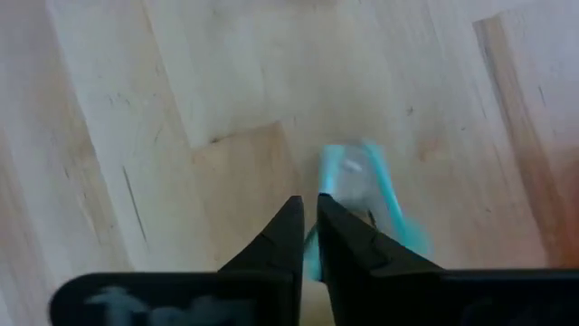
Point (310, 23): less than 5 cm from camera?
no
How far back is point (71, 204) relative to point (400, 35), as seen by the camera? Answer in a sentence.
With point (400, 35) set to zero depth, point (71, 204) sits at 2.1 cm.
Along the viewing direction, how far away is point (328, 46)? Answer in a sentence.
Point (328, 46) sits 12.5 cm from the camera.
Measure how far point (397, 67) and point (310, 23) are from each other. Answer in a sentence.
The straight-line distance between point (397, 67) and point (310, 23) is 4.1 cm.
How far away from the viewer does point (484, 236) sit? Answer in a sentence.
Point (484, 236) has a depth from the camera of 12.2 cm.
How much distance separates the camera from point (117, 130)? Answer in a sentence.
Point (117, 130) lies at roughly 13.8 cm from the camera.
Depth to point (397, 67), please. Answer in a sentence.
The camera is separated from point (397, 67) by 12.2 cm.
